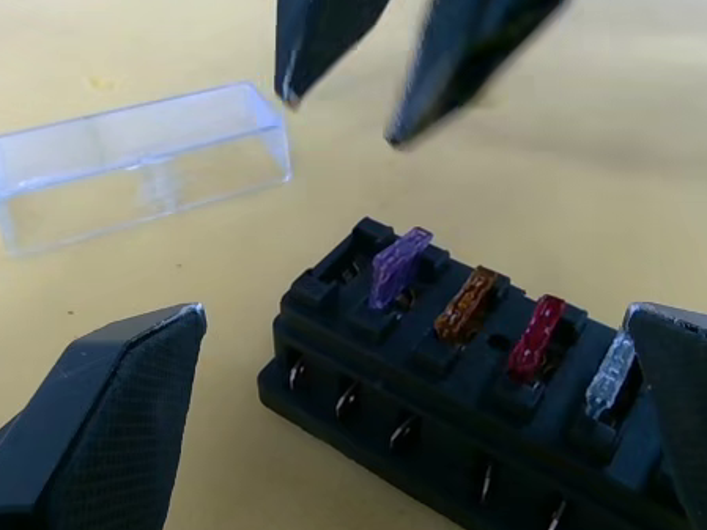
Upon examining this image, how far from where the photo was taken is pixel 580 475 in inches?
4.57

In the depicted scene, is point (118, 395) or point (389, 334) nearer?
point (118, 395)

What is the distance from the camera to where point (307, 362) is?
151mm

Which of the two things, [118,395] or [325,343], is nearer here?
[118,395]

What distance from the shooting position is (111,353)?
7.4 cm

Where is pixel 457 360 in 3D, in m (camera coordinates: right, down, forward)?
(0.023, 0.021, 0.134)

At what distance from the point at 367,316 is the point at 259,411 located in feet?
0.14

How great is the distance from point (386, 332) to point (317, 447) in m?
0.04

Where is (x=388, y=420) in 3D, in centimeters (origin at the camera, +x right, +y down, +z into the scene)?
(0.8, 3.6, 14.4)

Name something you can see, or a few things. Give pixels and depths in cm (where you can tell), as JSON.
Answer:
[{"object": "small fuses", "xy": [465, 304], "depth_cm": 14.0}, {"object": "clear cover", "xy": [134, 161]}]

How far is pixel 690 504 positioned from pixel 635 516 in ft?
0.10

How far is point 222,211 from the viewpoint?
20.8 centimetres

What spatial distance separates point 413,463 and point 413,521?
1.3 centimetres

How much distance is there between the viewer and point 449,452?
13.7 cm

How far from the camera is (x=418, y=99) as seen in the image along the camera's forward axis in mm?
114

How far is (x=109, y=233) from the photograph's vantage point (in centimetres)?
20.3

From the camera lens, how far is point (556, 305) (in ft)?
0.45

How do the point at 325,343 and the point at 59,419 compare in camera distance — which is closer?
the point at 59,419
